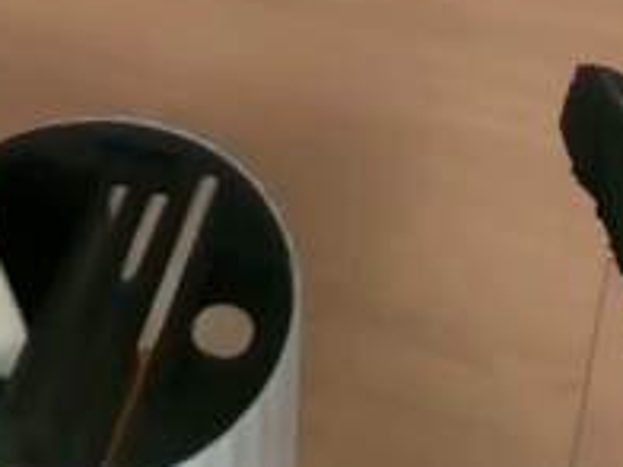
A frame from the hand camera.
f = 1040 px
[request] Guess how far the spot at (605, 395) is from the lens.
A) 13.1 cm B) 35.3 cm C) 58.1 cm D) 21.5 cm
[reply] C
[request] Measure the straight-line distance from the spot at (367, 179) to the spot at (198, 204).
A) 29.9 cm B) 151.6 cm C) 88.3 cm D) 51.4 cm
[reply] A
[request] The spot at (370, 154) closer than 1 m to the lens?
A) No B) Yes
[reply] B
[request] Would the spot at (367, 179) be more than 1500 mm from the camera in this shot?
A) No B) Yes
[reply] A
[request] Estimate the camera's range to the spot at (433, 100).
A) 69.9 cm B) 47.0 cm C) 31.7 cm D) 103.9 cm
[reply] A
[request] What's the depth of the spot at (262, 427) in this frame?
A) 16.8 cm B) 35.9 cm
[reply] B
